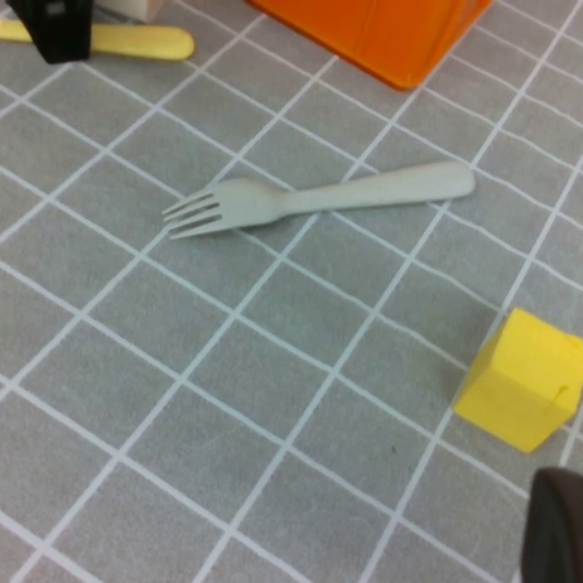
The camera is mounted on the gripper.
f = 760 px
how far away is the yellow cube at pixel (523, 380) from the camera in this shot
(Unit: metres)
The yellow cube at pixel (523, 380) sits about 0.284 m away.
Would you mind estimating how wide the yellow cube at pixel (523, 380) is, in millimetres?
42 mm wide.
